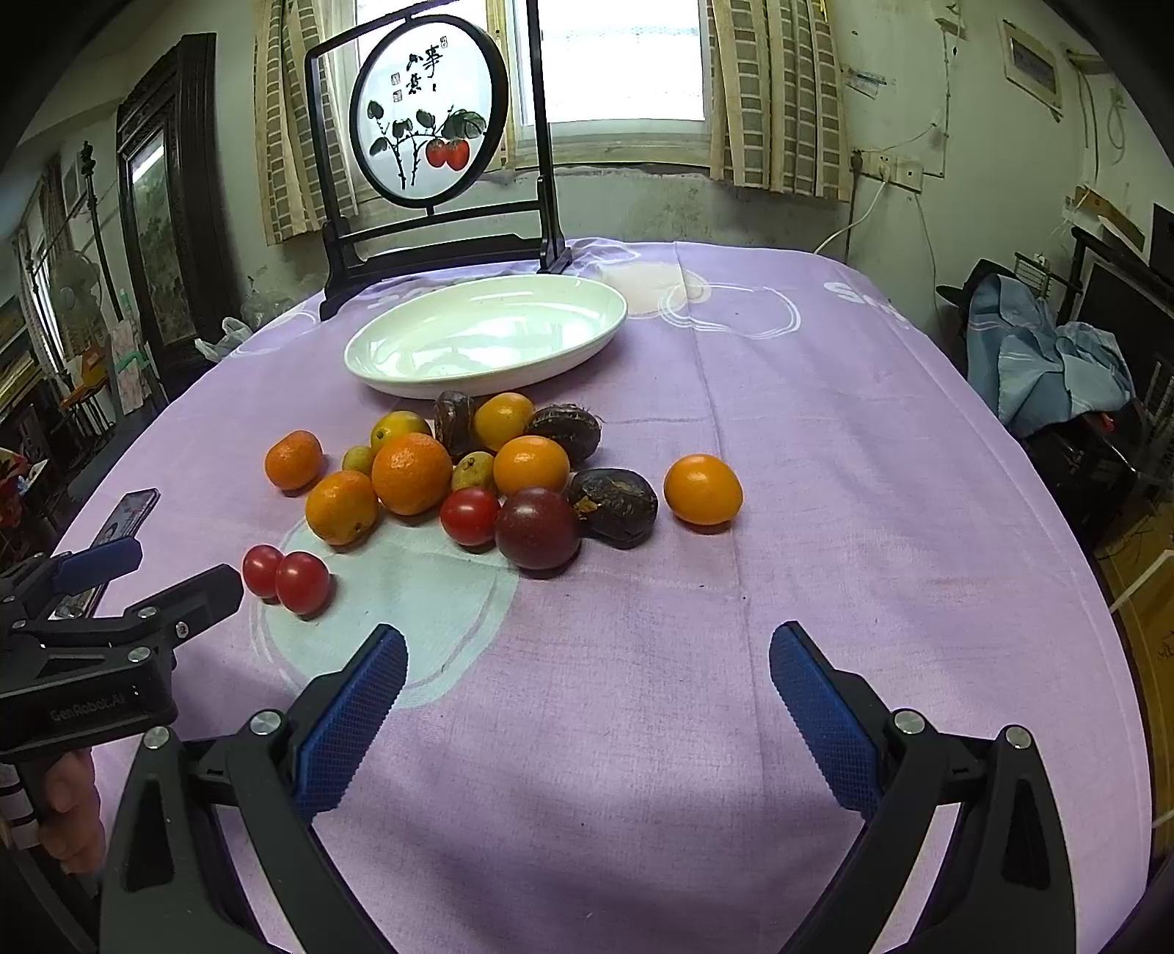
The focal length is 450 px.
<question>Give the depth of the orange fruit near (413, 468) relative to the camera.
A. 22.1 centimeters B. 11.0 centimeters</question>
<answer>A</answer>
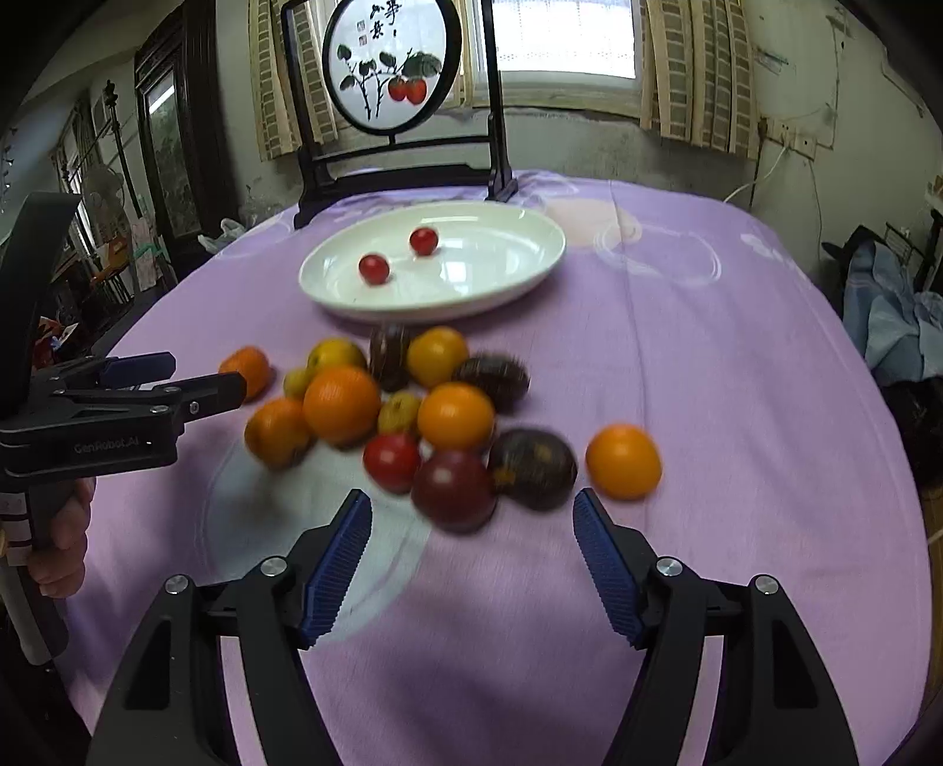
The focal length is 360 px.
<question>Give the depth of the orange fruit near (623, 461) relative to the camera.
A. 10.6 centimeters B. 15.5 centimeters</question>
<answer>B</answer>
